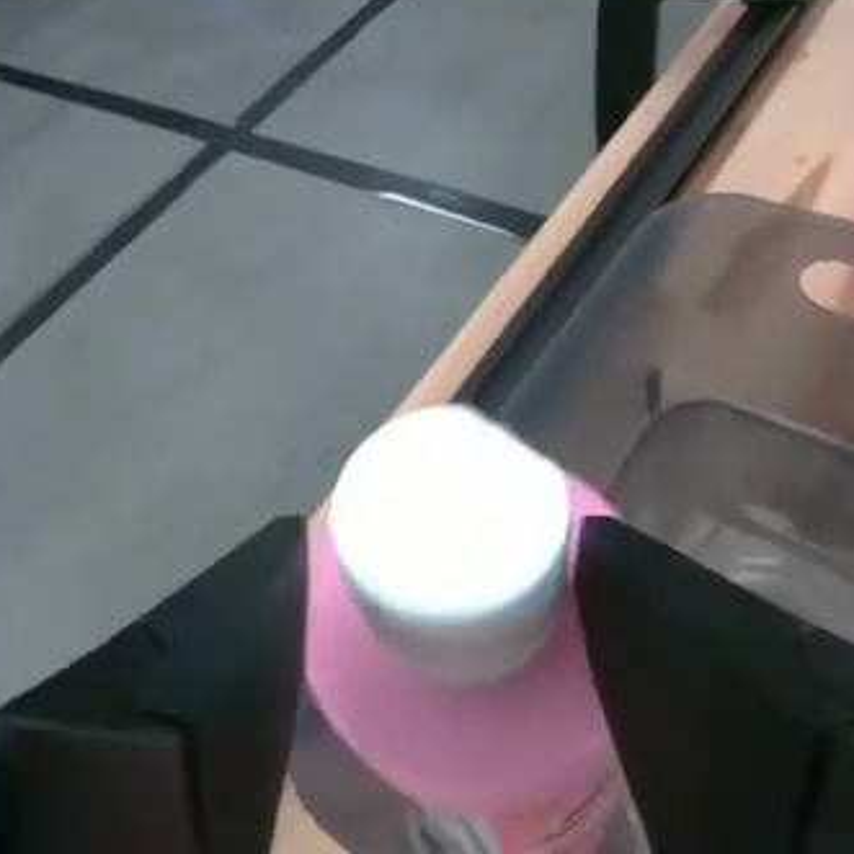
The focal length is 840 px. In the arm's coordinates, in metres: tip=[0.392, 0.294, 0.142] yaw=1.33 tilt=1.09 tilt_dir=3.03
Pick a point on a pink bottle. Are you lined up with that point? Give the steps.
Pink bottle: at (445, 651)
Spot straight below the gripper: (461, 543)
Gap right in the image ≈ -0.002 m
Gap up in the image ≈ -0.016 m
Image right, in the arm's axes = (cos(yaw), sin(yaw)) = (cos(1.33), sin(1.33)) = (0.238, 0.971)
Image up, in the arm's axes = (-sin(yaw), cos(yaw)) = (-0.971, 0.238)
Move = gap right × image right + gap up × image up = -0.002 × (0.238, 0.971) + (-0.016) × (-0.971, 0.238) = (0.015, -0.006) m
Target = tip + move = (0.392, 0.294) + (0.015, -0.006) = (0.407, 0.288) m
Length of the move = √(0.015² + (-0.006)²) = 0.016 m
Lined up (within 0.02 m)? 0.016 < 0.02, so yes
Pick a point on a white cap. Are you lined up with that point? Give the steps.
White cap: at (450, 494)
Spot straight below the gripper: (461, 543)
Gap right in the image ≈ 0.001 m
Gap up in the image ≈ -0.002 m
Image right, in the arm's axes = (cos(yaw), sin(yaw)) = (cos(1.33), sin(1.33)) = (0.238, 0.971)
Image up, in the arm's axes = (-sin(yaw), cos(yaw)) = (-0.971, 0.238)
Move = gap right × image right + gap up × image up = 0.001 × (0.238, 0.971) + (-0.002) × (-0.971, 0.238) = (0.002, 0.000) m
Target = tip + move = (0.392, 0.294) + (0.002, 0.000) = (0.394, 0.294) m
Length of the move = √(0.002² + 0.000²) = 0.002 m
Lined up (within 0.02 m)? 0.002 < 0.02, so yes
